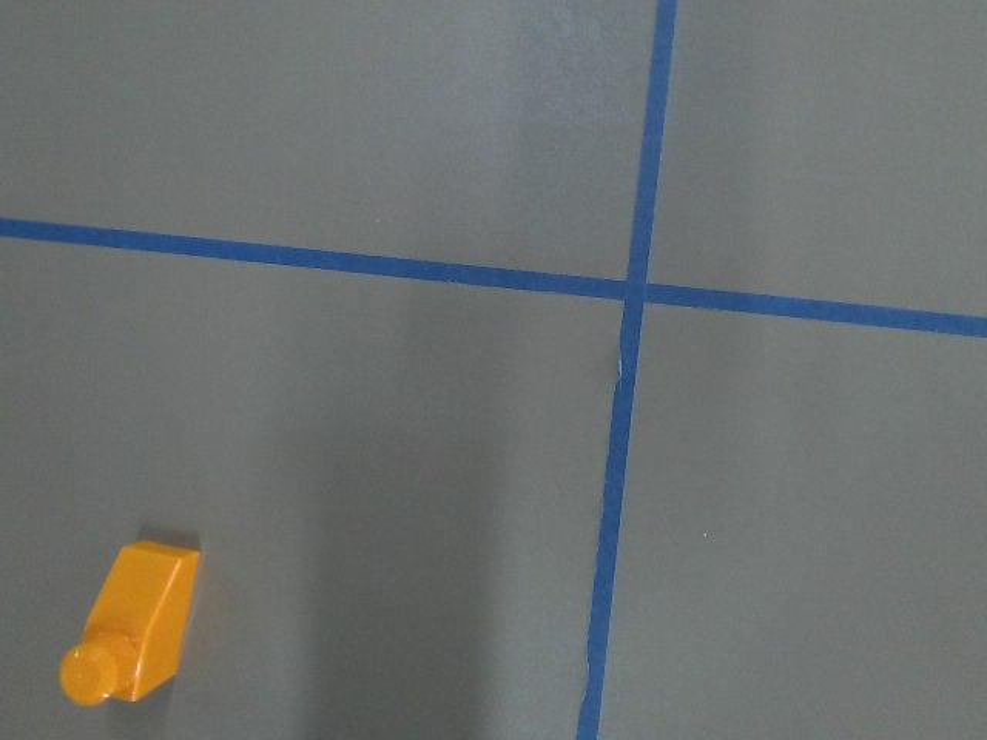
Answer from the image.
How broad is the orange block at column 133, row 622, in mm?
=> Around 48 mm
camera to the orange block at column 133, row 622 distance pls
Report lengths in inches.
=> Around 13.1 in
